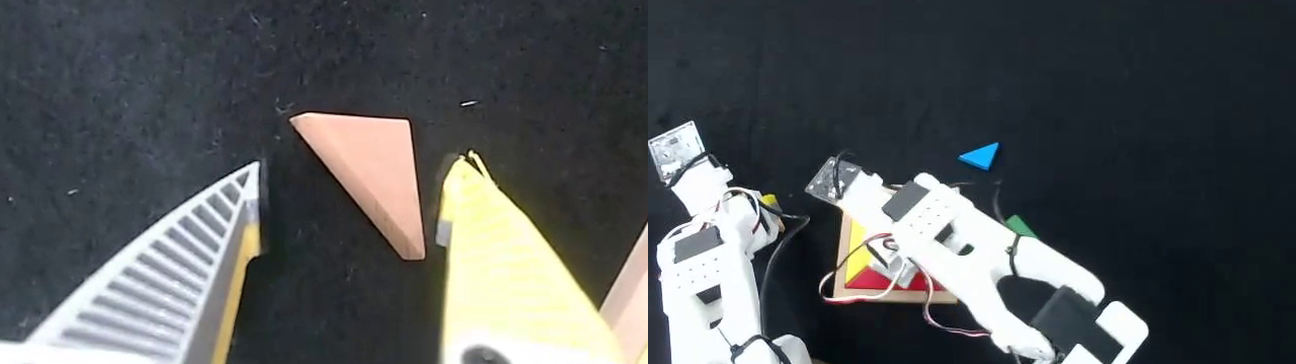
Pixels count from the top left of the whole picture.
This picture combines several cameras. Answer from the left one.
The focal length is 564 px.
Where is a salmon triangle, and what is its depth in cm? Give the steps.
Position in the image: (364, 178)
Endpoints: (348, 194), (412, 142)
Apparent size = √((412 - 348)² + (194 - 142)²) = 82 px
Physical size ≈ 2.4 cm
Distance = focal length · physical size / apparent size = 564 · 2.4 / 82 = 16.5 cm
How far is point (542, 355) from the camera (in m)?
0.080
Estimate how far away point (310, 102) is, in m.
0.164
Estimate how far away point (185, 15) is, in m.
0.166
